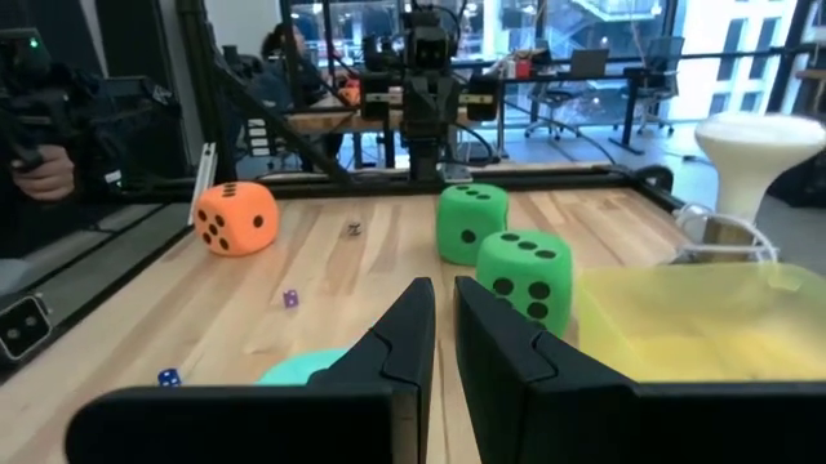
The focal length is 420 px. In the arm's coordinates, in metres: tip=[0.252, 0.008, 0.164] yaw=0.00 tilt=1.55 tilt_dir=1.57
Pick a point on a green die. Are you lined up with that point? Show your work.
Green die: at (471, 217)
Going straight down, the gripper lands: below the picture
Offset right in the picture ≈ 0.051 m
Offset up in the picture ≈ 0.355 m
Picture right, in the arm's axes = (cos(yaw), sin(yaw)) = (cos(0.00), sin(0.00)) = (1.000, 0.000)
Picture up, in the arm's axes = (-sin(yaw), cos(yaw)) = (0.000, 1.000)
Move = offset right · picture right + offset up · picture up = 0.051 · (1.000, 0.000) + 0.355 · (0.000, 1.000) = (0.051, 0.355) m
Goal = tip + move = (0.252, 0.008) + (0.051, 0.355) = (0.303, 0.363) m
Distance to move = √(0.051² + 0.355²) = 0.359 m
Lined up (within 0.02 m)? 0.359 ≥ 0.02, so no
